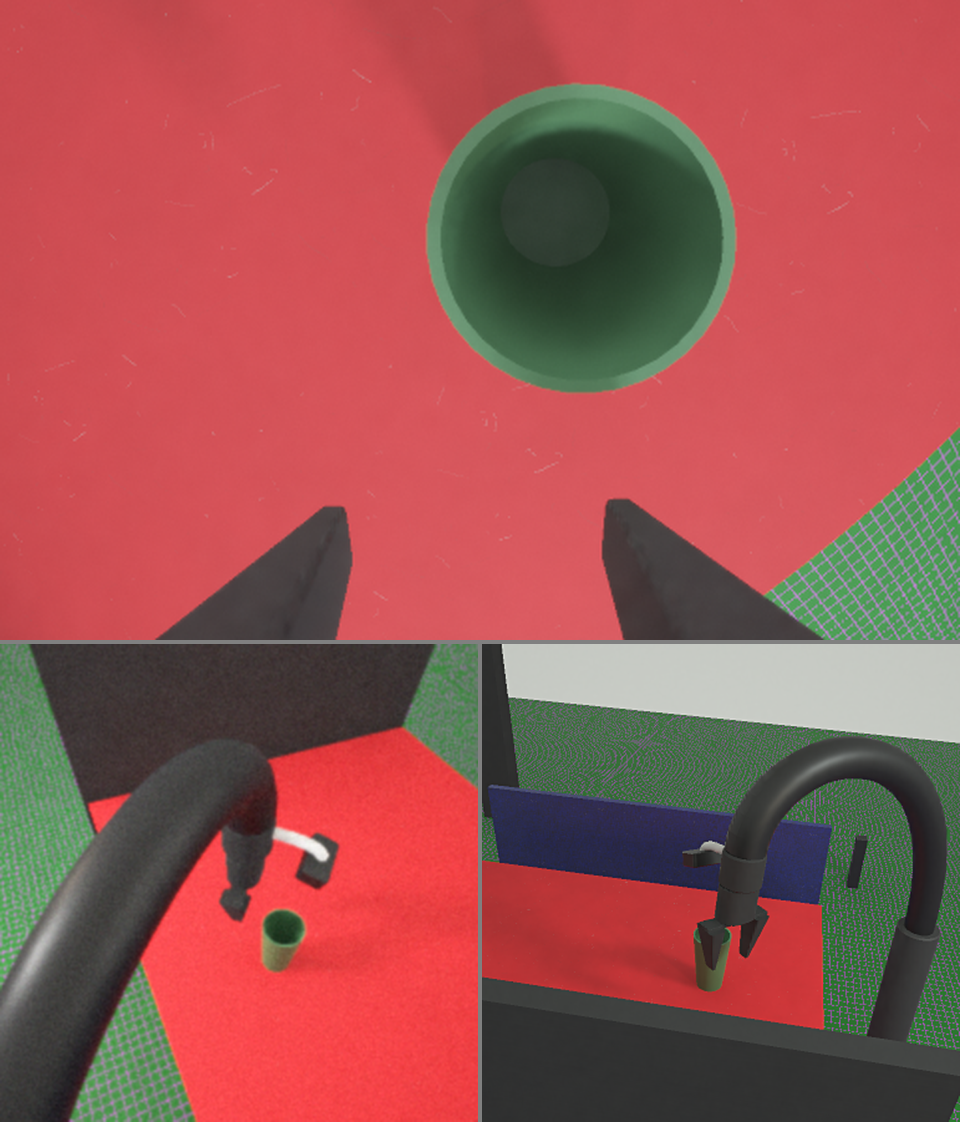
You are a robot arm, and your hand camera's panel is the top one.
Question: Suppose you drive the end effector forward by 4.6 centimetres. Would you still come up short of the cup? Answer yes or no.
Answer: yes

Question: Shift the hand to face the cup: how much over and up or down? Answer in cm. Round it. Write numbers in words.
Answer: four centimetres right; six centimetres up

